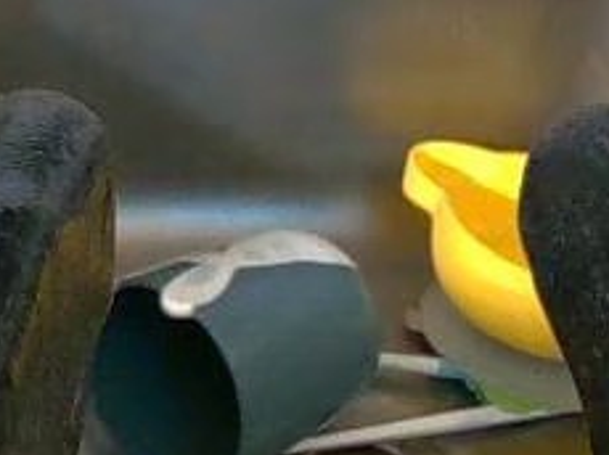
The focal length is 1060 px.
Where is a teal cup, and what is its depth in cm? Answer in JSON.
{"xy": [229, 347], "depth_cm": 35.3}
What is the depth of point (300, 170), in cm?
50.7
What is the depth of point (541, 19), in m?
0.477
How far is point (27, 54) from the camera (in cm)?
44.7
